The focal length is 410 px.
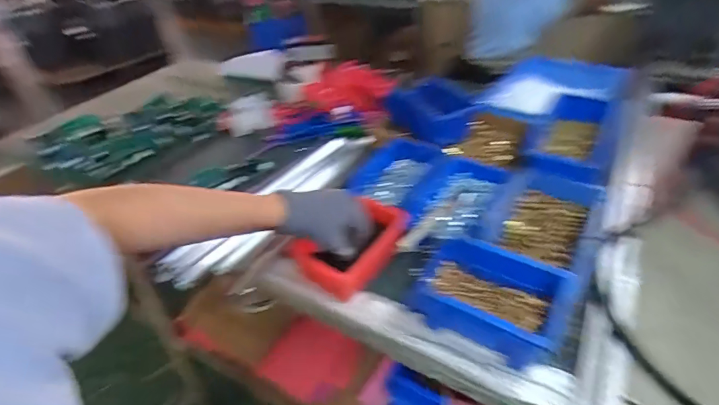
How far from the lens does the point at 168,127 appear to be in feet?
3.45

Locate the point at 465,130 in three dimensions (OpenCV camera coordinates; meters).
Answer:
(0.190, -0.129, 0.738)

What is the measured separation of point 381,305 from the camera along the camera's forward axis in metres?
0.53

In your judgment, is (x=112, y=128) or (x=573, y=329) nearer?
(x=573, y=329)

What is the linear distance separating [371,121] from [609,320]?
516 millimetres

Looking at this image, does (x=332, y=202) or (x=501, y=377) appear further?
(x=332, y=202)

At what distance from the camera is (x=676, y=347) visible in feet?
1.60

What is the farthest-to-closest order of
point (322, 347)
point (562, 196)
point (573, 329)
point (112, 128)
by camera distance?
point (112, 128), point (322, 347), point (562, 196), point (573, 329)

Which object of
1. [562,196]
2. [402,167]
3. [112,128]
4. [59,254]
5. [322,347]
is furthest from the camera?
[112,128]

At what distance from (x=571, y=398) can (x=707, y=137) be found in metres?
0.56

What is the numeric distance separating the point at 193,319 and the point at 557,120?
2.792 ft

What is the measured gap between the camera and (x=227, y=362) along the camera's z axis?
907 millimetres

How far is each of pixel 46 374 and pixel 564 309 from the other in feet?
1.47

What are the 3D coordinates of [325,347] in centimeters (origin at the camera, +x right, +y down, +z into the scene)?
(-7.1, 30.2, 86.0)

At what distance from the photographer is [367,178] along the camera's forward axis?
69.8 cm

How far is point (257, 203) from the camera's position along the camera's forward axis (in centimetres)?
45.4

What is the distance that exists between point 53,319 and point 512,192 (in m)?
0.55

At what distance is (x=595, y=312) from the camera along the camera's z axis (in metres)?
0.52

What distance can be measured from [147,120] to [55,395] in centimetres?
98.3

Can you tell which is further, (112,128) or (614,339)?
(112,128)

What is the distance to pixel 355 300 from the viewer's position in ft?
1.72

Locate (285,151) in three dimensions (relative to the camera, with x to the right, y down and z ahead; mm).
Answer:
(-153, -104, 852)

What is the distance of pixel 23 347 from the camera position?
20.8 centimetres
